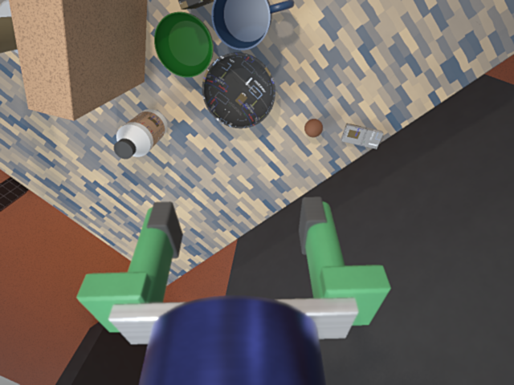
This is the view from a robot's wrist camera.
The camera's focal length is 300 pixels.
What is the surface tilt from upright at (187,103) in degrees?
about 90°
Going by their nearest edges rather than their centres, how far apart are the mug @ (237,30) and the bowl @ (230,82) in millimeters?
about 9 mm
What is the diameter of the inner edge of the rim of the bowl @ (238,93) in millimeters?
about 112 mm
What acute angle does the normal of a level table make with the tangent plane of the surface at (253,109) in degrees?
about 50°
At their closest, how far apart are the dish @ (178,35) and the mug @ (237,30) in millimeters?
about 20 mm
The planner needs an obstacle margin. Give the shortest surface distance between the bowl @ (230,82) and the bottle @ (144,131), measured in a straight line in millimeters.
about 98 mm
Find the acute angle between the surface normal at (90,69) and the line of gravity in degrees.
about 90°
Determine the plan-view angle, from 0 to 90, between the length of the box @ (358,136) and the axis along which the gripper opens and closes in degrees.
about 13°
